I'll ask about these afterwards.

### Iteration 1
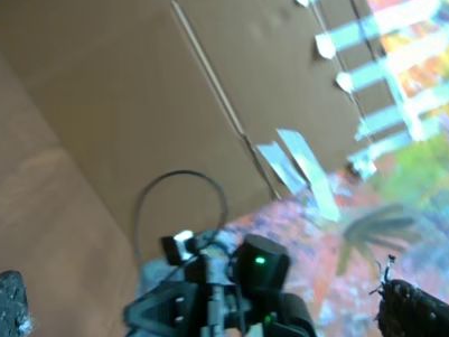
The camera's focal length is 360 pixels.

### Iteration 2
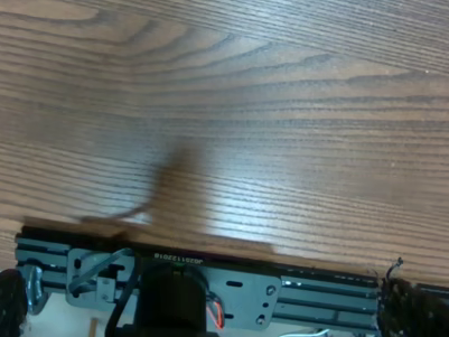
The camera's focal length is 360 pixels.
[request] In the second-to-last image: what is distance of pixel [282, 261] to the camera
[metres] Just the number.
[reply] 0.488
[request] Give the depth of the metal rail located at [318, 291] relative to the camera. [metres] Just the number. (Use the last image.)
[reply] 0.366
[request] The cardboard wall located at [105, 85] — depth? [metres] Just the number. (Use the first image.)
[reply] 0.917
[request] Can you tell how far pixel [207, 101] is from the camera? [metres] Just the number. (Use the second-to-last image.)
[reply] 0.957
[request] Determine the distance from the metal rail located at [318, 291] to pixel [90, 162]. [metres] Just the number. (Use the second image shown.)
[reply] 0.252
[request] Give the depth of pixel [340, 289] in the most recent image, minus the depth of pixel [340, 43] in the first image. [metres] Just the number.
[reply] -0.579
